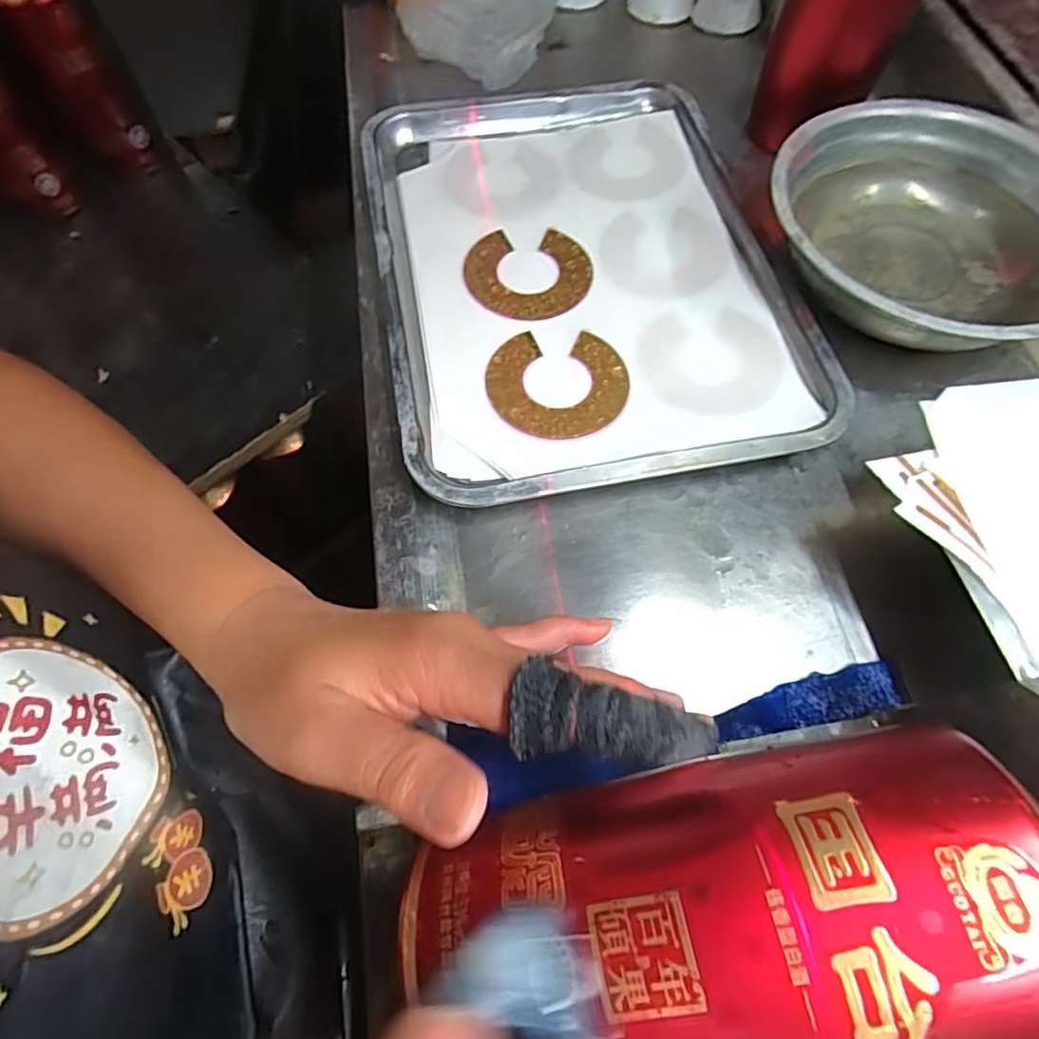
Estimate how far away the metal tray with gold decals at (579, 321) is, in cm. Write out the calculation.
Edge pixels: (401, 453), (852, 388)
Actual size ≈ 30.0 cm
Size in the image = √((852 - 401)² + (453 - 388)²) = 456 px
Focal length ≈ 600 px
Distance = focal length · actual size / size in the image = 600 · 30.0 / 456 = 39.5 cm
